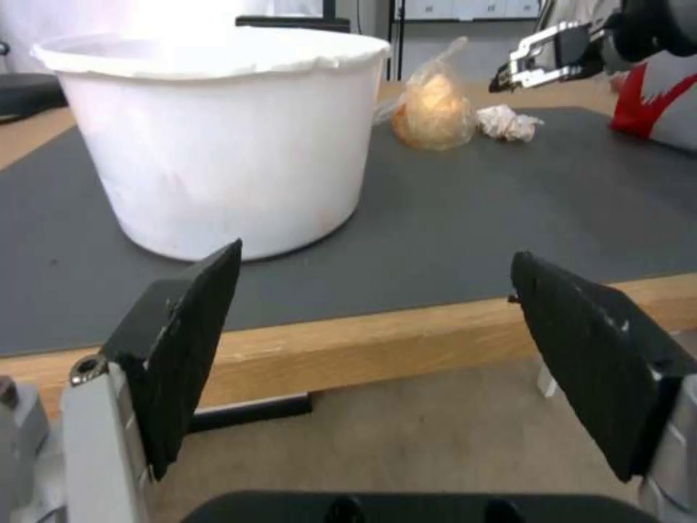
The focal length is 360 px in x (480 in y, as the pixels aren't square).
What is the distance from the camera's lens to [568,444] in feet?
3.54

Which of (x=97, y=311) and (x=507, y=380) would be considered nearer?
(x=97, y=311)

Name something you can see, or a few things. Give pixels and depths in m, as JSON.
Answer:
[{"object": "tissue", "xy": [509, 121], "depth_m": 0.429}, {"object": "knotted bag", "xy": [434, 109], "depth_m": 0.404}]

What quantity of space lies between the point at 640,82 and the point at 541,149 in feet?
0.55

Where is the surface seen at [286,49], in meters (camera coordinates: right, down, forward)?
(-0.059, -0.157, 0.341)

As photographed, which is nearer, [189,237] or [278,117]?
[278,117]

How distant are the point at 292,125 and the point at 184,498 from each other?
101.3 cm

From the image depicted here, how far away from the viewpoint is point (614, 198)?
0.31m

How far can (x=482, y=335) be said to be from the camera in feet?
0.64

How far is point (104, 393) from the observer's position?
0.07m

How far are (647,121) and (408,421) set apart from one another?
0.88m

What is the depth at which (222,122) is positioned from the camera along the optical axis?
6.77 inches

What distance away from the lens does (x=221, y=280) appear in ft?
0.36

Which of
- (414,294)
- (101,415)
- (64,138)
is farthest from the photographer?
(64,138)

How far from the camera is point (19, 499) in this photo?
6.8cm

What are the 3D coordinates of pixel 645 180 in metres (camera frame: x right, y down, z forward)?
(0.297, -0.062, 0.347)

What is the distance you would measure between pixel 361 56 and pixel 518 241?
0.15 meters

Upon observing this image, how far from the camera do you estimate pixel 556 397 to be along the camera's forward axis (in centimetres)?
121.5
